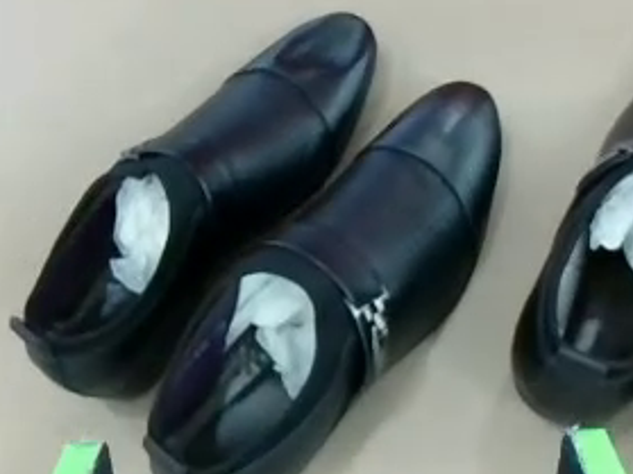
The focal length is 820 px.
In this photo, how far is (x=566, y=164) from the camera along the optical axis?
0.461 meters

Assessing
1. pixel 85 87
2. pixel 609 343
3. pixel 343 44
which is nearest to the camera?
pixel 609 343

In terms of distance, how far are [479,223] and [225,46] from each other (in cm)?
21.4

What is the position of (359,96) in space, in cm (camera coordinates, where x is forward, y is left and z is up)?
(47.1, -2.5, 8.1)

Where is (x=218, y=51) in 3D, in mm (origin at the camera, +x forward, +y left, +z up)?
(533, 65, 123)

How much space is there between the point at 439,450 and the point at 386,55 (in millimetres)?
244

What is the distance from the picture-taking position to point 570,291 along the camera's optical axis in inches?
14.51

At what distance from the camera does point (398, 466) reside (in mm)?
425

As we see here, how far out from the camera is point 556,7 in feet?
1.630

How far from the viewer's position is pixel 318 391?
1.214ft

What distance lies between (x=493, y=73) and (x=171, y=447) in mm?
293

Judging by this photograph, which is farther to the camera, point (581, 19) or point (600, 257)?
point (581, 19)

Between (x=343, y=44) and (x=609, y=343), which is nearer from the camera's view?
(x=609, y=343)

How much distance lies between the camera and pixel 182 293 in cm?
41.2

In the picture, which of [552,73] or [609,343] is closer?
[609,343]

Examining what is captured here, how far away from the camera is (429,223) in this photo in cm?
41.4

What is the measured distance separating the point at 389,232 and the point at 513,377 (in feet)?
0.308

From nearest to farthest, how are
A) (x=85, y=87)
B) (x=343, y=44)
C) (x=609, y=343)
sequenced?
(x=609, y=343) < (x=343, y=44) < (x=85, y=87)

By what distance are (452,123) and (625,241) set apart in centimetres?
11.6

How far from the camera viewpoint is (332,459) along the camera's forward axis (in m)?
0.432

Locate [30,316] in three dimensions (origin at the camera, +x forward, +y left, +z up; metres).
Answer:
(0.404, 0.147, -0.041)

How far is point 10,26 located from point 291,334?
0.362 m

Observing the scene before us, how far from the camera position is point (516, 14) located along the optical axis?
0.500m
